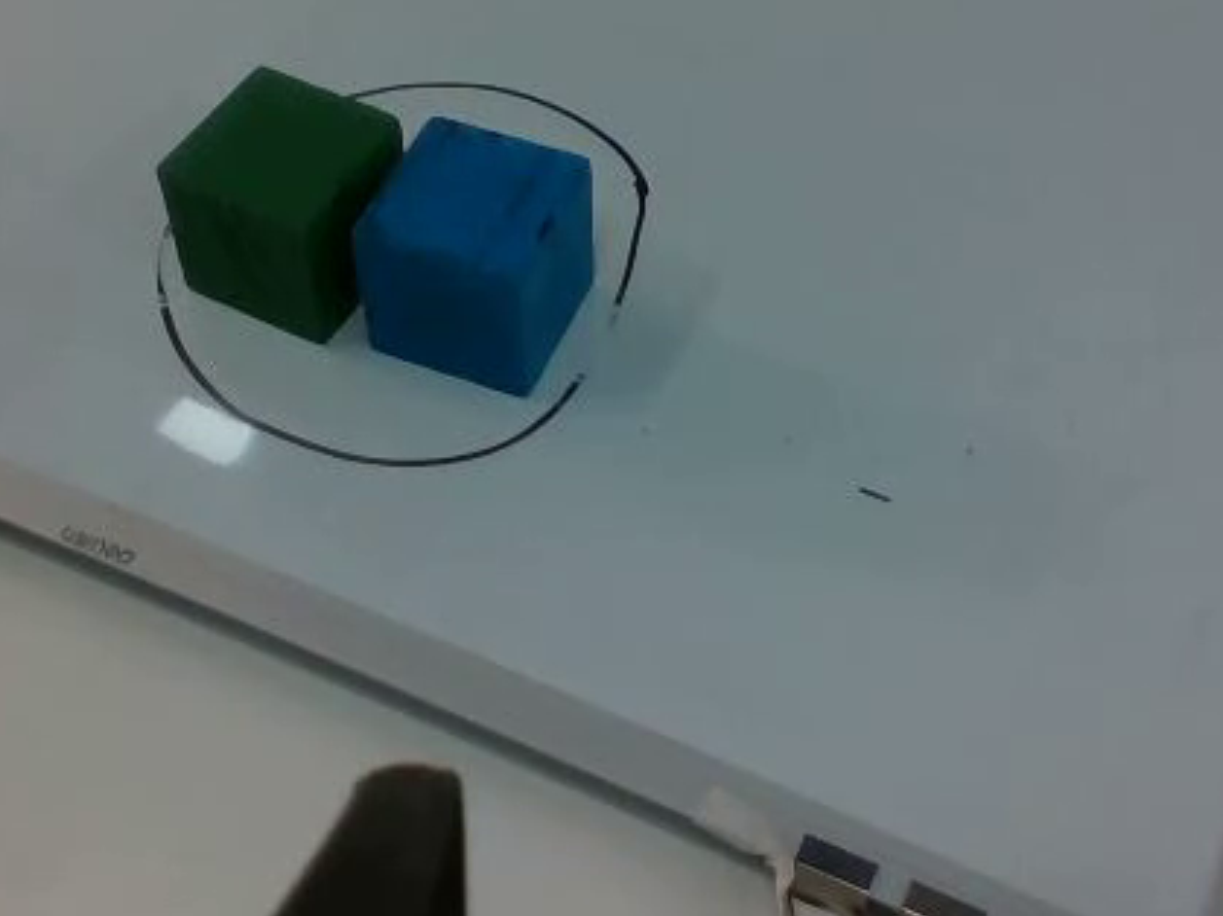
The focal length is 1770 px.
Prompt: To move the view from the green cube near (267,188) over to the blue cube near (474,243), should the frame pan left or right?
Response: Right

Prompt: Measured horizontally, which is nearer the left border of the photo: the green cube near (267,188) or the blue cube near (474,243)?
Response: The green cube

